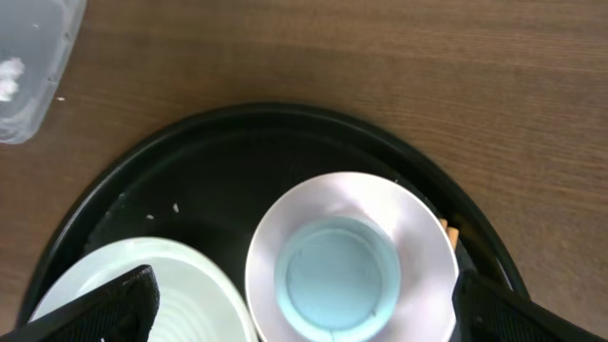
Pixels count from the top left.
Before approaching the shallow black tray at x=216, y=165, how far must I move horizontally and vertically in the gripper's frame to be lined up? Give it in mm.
left: 72 mm, down: 33 mm

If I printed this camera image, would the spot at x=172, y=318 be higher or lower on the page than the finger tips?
lower

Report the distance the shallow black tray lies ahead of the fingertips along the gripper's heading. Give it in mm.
approximately 164 mm

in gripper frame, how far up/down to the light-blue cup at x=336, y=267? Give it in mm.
down: 76 mm

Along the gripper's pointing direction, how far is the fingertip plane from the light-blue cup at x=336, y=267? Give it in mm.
approximately 91 mm

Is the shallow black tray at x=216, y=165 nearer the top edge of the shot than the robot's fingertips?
yes

